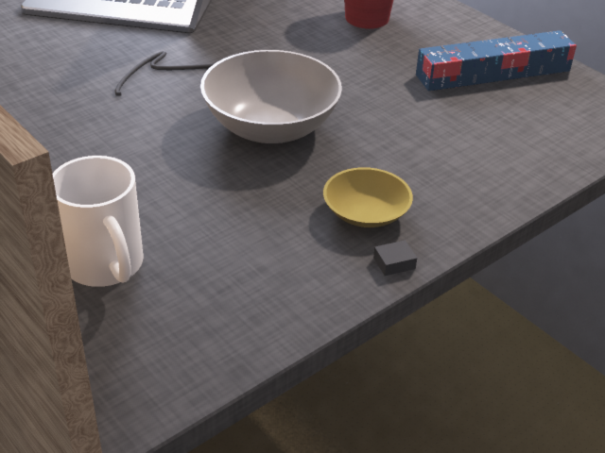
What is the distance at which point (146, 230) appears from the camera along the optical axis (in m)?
0.888

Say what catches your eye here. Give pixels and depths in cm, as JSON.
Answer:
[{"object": "bowl", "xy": [270, 94], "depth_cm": 106.2}, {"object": "box", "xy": [494, 59], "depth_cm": 109.8}]

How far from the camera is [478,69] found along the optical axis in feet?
3.609

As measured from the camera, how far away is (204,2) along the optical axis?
3.879 ft

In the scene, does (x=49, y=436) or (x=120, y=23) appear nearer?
(x=49, y=436)

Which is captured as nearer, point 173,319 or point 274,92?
point 173,319

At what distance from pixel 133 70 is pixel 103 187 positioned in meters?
0.304

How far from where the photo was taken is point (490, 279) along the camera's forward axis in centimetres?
188.6

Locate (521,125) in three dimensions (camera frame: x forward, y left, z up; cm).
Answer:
(104.9, -24.9, 11.5)

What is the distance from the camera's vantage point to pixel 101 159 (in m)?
0.822

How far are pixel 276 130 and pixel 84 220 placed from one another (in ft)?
0.826

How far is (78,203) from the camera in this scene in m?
0.845

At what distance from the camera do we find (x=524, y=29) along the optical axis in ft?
5.104

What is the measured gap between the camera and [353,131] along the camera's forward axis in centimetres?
102.9

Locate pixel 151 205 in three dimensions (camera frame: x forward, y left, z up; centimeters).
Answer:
(91.8, 15.0, 2.1)

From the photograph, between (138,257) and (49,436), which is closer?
(49,436)

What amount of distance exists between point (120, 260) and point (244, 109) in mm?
331

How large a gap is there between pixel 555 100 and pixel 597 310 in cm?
70.6
